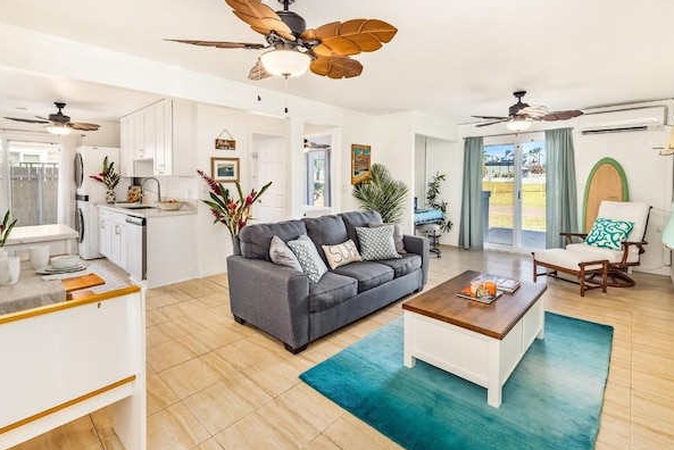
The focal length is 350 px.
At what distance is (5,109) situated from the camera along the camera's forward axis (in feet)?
18.0

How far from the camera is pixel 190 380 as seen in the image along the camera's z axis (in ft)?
7.78

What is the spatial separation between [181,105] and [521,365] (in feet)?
15.8

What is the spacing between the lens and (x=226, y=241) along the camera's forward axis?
16.9 ft

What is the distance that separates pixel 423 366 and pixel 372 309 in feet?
2.92

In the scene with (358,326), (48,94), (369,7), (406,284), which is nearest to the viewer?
(369,7)

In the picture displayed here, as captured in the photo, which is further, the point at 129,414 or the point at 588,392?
the point at 588,392

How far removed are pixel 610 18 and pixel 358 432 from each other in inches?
133

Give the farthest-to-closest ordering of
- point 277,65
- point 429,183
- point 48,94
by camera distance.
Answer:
point 429,183 → point 48,94 → point 277,65

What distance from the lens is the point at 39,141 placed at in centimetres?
613

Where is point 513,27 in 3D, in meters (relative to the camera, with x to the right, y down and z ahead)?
(1.39, -1.55, 2.78)

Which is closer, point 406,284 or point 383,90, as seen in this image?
point 406,284

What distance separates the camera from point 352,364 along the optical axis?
8.41 ft

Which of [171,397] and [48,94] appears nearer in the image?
[171,397]

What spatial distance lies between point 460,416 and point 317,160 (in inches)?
284

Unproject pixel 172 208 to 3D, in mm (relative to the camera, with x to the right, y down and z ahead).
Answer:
(-2295, -227, 4843)

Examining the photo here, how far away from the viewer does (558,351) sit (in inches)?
109

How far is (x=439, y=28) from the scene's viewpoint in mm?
2801

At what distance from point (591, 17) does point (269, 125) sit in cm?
410

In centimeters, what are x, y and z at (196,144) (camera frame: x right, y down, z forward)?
(-191, -109, 474)

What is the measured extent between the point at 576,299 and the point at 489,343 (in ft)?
8.68

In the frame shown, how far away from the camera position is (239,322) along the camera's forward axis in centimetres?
327

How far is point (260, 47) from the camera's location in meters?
2.21
